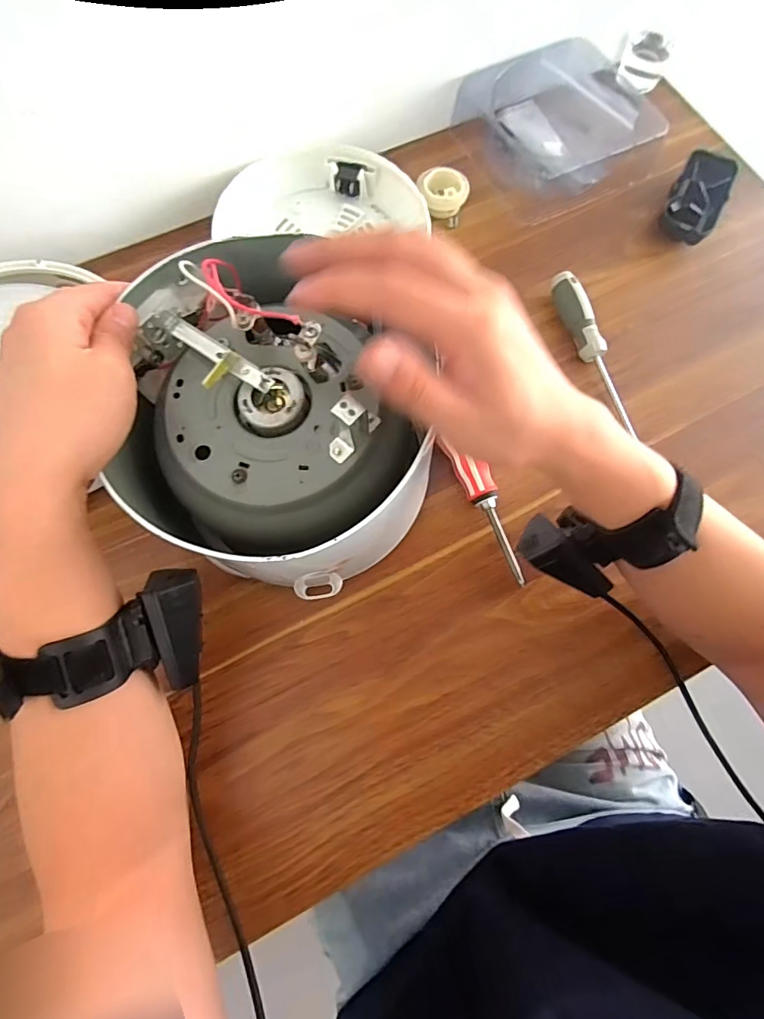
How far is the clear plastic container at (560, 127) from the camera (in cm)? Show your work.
Opposite edges: (493, 64), (597, 182)
Physical size ≈ 17.3 cm
Size in the image = sqrt((597 - 493)^2 + (182 - 64)^2) = 157 px
Focal length ≈ 470 px
Distance = focal length * physical size / size in the image = 470 * 17.3 / 157 = 51.8 cm
